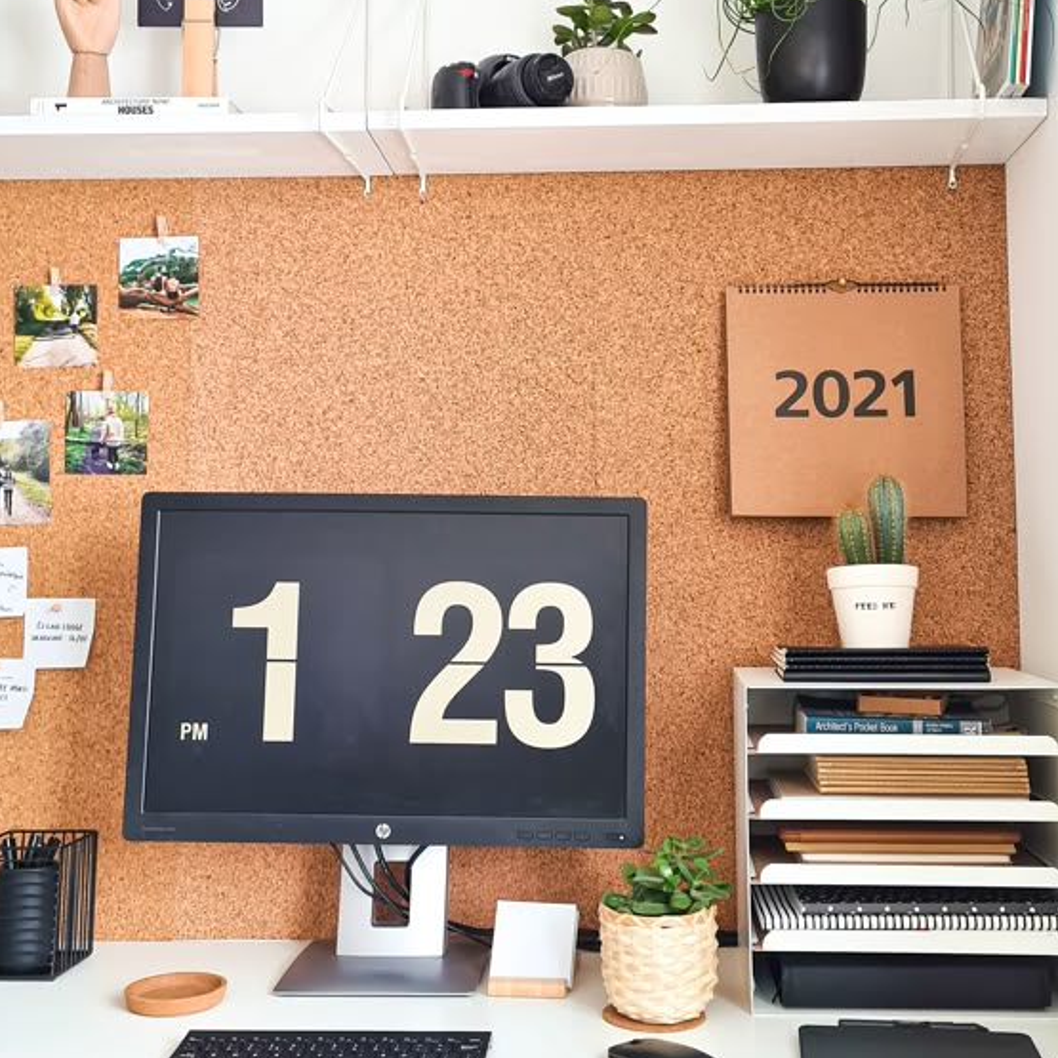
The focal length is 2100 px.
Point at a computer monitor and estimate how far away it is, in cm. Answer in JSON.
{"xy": [387, 689], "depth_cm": 224.7}
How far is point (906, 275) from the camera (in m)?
2.414
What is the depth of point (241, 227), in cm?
246.8
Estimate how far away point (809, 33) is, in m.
2.265
